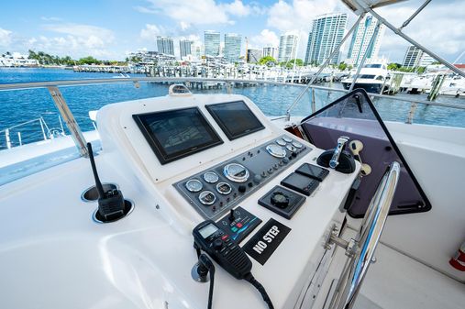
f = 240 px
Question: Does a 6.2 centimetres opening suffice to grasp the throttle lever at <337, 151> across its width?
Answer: yes

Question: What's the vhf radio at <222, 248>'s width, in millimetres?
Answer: 59 millimetres

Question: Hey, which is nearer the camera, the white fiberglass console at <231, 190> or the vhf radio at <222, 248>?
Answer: the vhf radio

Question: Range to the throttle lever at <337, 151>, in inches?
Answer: 39.7 inches

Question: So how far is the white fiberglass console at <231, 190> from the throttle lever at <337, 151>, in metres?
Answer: 0.513 metres

